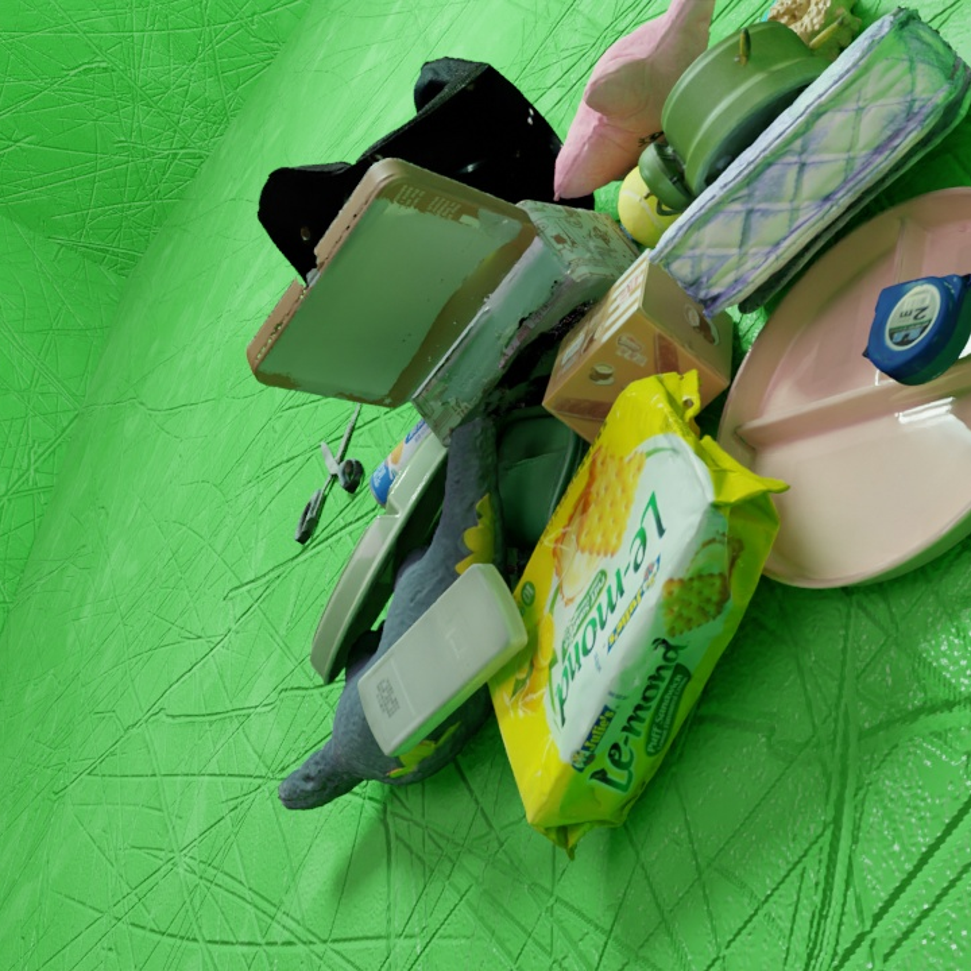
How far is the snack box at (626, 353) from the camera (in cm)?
79.7
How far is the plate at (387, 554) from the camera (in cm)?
96.7
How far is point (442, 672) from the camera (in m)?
0.754
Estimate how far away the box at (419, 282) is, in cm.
85.0
